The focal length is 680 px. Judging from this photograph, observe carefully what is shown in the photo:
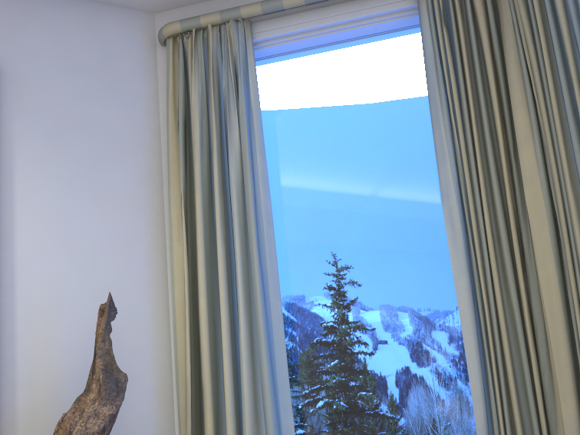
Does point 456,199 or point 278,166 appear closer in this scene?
point 456,199

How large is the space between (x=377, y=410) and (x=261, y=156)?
93cm

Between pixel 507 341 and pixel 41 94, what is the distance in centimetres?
171

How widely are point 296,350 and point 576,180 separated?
39.6 inches

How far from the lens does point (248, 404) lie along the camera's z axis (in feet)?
6.96

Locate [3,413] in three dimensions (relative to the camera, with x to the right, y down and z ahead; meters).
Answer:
(-0.87, 0.60, 1.99)

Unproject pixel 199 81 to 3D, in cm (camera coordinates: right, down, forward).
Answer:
(-32, -48, 244)

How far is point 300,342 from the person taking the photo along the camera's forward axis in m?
2.29

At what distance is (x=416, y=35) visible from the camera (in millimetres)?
2448

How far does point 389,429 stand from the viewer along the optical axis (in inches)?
85.0

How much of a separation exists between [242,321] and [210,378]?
8.5 inches

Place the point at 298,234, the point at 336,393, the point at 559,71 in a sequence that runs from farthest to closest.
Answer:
the point at 298,234
the point at 336,393
the point at 559,71

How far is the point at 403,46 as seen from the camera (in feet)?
8.04

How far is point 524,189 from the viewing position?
2.07m

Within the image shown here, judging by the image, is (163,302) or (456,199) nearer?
(456,199)

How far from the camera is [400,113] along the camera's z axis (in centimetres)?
240

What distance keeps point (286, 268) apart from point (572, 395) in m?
0.97

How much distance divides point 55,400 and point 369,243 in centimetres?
115

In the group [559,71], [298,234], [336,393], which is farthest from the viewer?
[298,234]

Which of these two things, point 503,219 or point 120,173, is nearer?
point 503,219

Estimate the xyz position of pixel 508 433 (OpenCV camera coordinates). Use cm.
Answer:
(63, 63, 196)

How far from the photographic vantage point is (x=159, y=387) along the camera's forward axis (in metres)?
2.25

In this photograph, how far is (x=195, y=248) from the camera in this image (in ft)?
7.71
